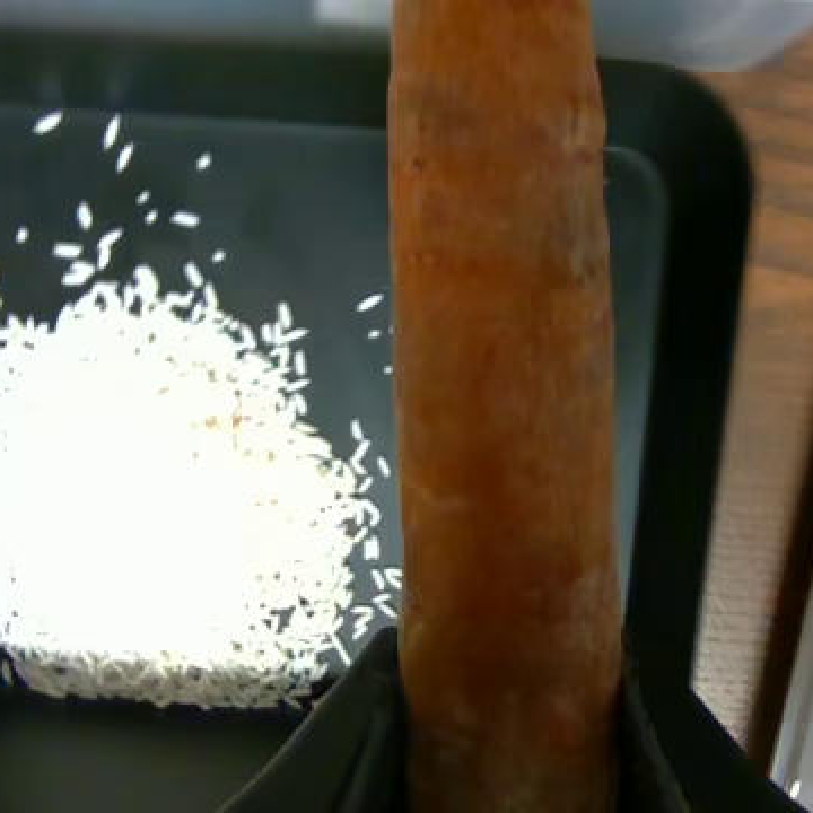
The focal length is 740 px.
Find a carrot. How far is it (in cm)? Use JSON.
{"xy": [497, 114], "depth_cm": 7.2}
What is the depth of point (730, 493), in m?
0.207
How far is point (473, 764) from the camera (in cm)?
7.0
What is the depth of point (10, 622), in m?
0.215
